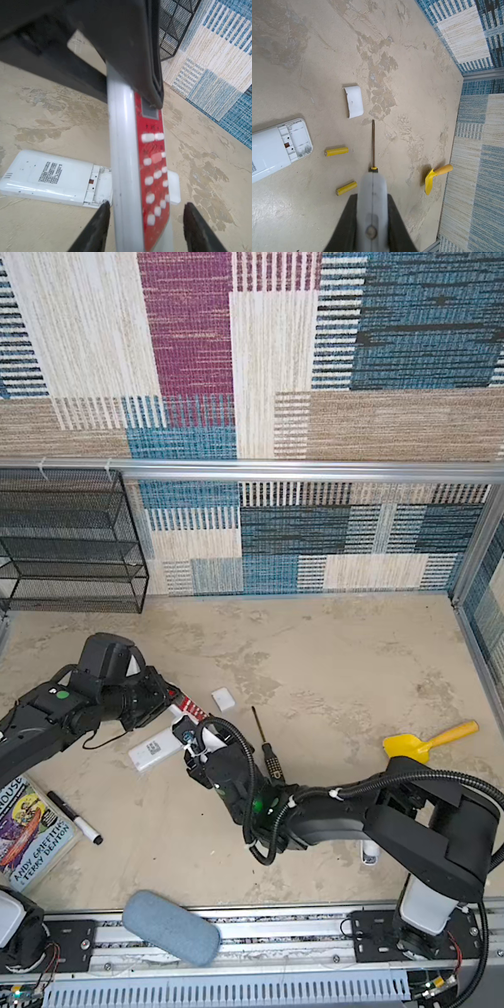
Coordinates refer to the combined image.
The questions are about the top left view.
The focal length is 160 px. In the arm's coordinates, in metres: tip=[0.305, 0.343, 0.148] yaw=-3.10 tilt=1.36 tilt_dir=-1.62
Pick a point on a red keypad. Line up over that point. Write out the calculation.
Red keypad: at (152, 175)
Going straight down, the gripper lands at: (145, 214)
Error right in the picture ≈ -0.004 m
Error up in the picture ≈ 0.011 m
Picture right, in the arm's axes = (cos(yaw), sin(yaw)) = (cos(-3.10), sin(-3.10)) = (-0.999, -0.042)
Picture up, in the arm's axes = (-sin(yaw), cos(yaw)) = (0.042, -0.999)
Move = error right × picture right + error up × picture up = -0.004 × (-0.999, -0.042) + 0.011 × (0.042, -0.999) = (0.004, -0.011) m
New position = tip + move = (0.305, 0.343) + (0.004, -0.011) = (0.309, 0.332) m
Length of the move = √(0.004² + (-0.011)²) = 0.012 m
Lined up already (within 0.02 m)? 0.012 < 0.02, so yes
